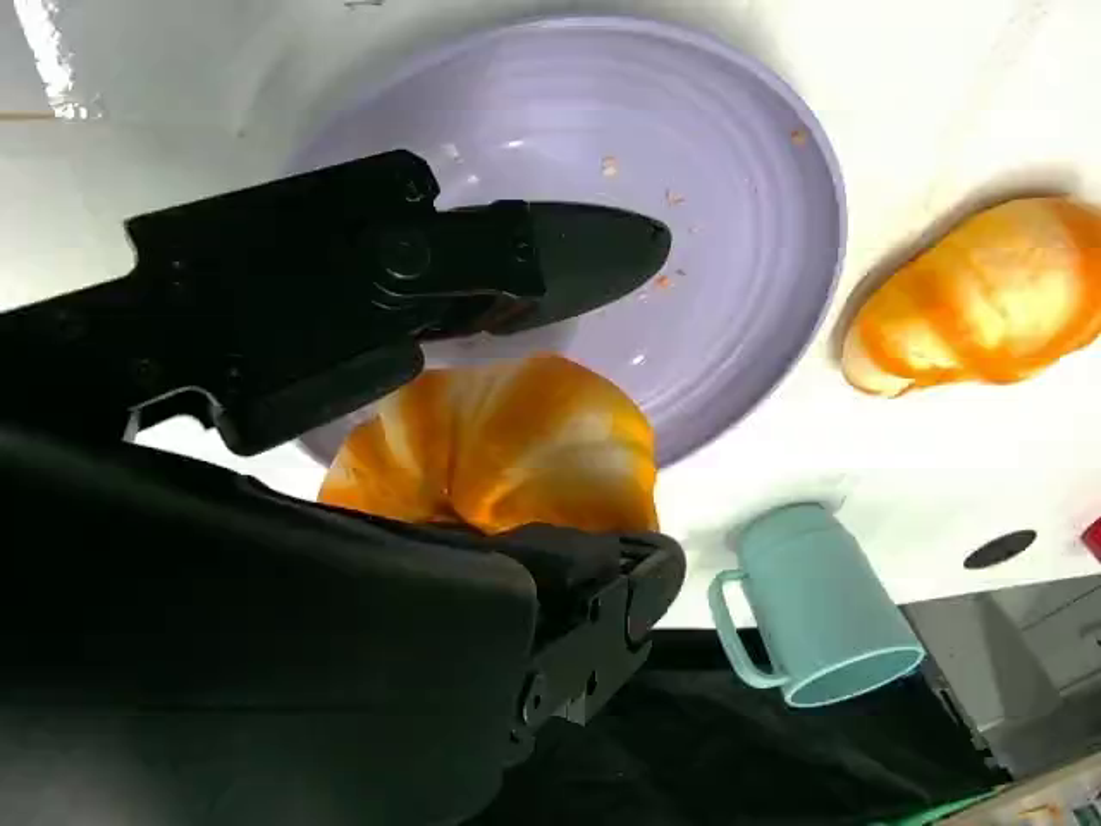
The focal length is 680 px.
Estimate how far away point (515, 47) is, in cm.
16.2
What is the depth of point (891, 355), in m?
0.267
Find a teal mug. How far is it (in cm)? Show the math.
Location: (838, 641)
Opposite edges: (745, 526), (851, 695)
Size in the image = √((851 − 745)² + (695 − 526)²) = 199 px
Actual size ≈ 10.9 cm
Depth = focal length × actual size / size in the image = 680 × 10.9 / 199 = 37.2 cm
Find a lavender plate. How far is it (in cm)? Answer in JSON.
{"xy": [640, 116], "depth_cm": 19.2}
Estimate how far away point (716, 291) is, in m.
0.249
